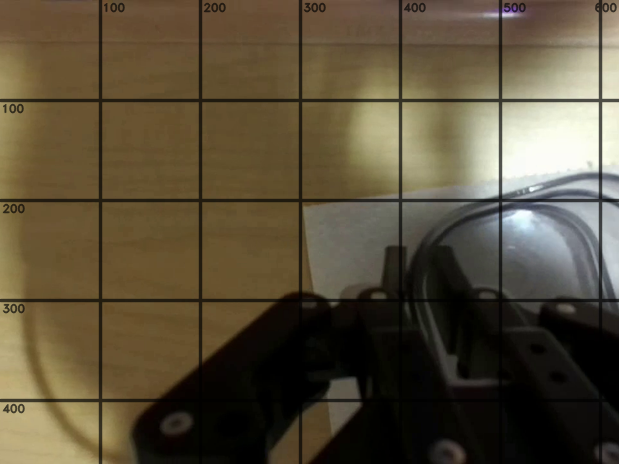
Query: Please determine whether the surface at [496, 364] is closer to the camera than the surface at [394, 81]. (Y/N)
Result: Y
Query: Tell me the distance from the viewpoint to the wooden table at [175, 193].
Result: 21.4 centimeters
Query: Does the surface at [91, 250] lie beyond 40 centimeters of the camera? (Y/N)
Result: N
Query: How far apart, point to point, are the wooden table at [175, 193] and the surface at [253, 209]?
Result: 3.7 centimeters
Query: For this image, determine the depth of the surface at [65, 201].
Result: 22.4 centimeters
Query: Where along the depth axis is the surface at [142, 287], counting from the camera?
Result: 21.8 centimeters
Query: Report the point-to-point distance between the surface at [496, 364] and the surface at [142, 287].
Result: 16.4 centimeters
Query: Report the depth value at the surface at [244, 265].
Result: 20.8 centimeters
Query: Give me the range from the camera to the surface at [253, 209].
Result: 20.7 centimeters
